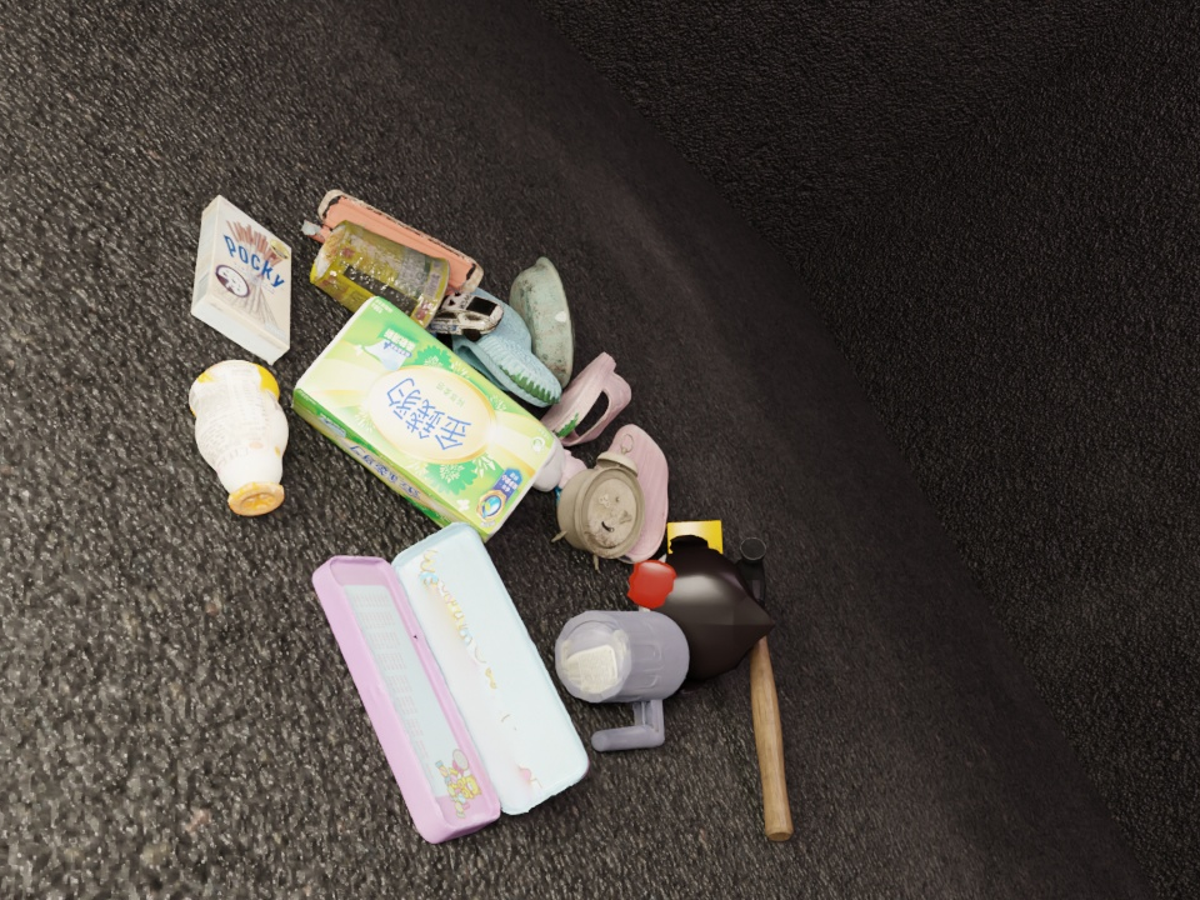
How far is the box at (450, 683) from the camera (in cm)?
81.8
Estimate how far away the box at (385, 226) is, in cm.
115.5
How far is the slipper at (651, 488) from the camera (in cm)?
132.3
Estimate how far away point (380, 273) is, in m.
1.05
